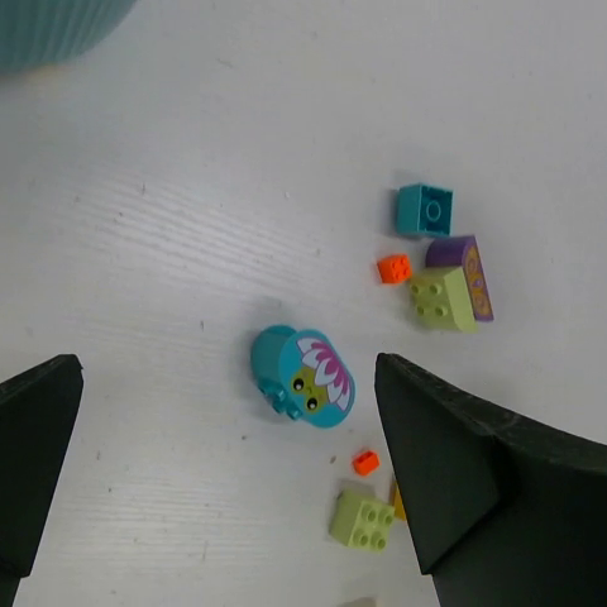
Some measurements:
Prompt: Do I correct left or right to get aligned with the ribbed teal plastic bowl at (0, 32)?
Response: I'm going with left.

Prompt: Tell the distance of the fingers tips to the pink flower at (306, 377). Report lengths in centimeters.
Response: Around 13.5 cm to the pink flower at (306, 377).

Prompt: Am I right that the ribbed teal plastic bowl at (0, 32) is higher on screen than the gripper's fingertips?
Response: Yes.

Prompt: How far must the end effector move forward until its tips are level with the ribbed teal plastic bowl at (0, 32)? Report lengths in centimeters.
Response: I'd say 10.6 cm.

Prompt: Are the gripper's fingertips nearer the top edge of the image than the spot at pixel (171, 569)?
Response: Yes.

